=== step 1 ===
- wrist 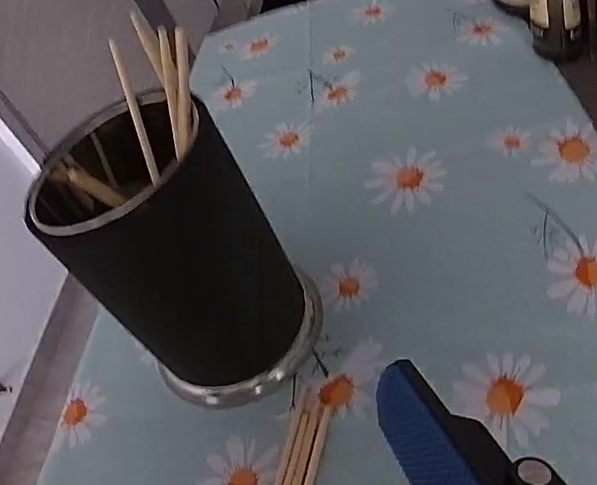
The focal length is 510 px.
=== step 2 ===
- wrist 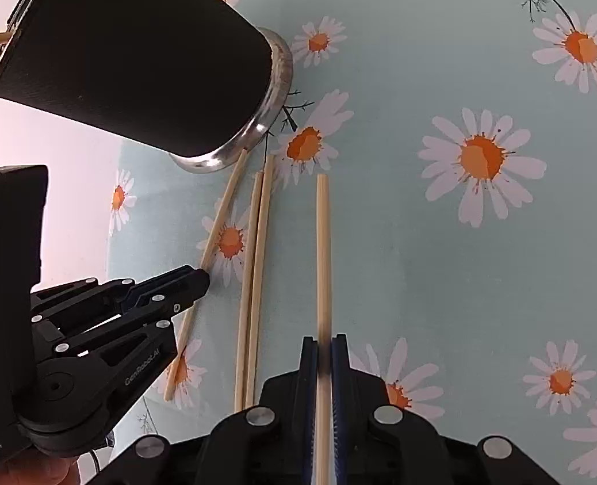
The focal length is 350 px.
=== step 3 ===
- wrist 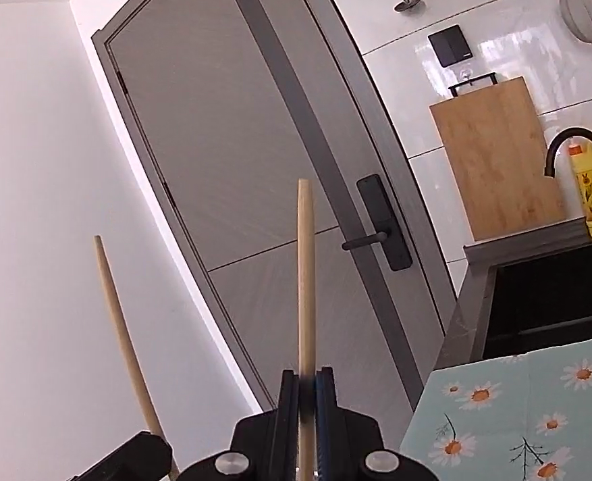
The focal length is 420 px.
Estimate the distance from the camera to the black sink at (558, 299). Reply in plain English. The camera is separated from the black sink at (558, 299) by 85.4 cm.
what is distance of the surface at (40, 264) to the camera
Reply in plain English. The distance between the lens and the surface at (40, 264) is 116.3 cm.
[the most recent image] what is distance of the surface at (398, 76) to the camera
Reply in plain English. Seen from the camera, the surface at (398, 76) lies at a depth of 98.7 cm.
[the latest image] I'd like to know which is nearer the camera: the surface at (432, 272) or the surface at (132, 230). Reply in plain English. When the surface at (432, 272) and the surface at (132, 230) are compared by distance to the camera, the closer is the surface at (432, 272).
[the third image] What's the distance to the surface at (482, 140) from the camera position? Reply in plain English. The surface at (482, 140) sits 91.8 cm from the camera.
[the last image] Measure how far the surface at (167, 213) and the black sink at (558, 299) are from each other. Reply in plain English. A string stretched from the surface at (167, 213) to the black sink at (558, 299) would measure 135.8 cm.
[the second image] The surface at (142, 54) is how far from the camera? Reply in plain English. From where the picture was taken, the surface at (142, 54) is about 13.6 cm away.
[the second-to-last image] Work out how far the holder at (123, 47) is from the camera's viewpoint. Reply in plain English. The distance between the lens and the holder at (123, 47) is 12.7 cm.
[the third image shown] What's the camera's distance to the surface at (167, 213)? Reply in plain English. From where the picture was taken, the surface at (167, 213) is about 155.9 cm away.
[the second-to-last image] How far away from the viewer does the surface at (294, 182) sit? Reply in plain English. By my estimate, the surface at (294, 182) is 20.3 cm from the camera.
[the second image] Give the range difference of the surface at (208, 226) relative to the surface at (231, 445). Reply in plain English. The depth of the surface at (208, 226) exceeds that of the surface at (231, 445) by 16.7 cm.
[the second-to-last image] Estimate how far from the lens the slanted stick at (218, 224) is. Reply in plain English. The distance between the camera and the slanted stick at (218, 224) comes out to 22.8 cm.
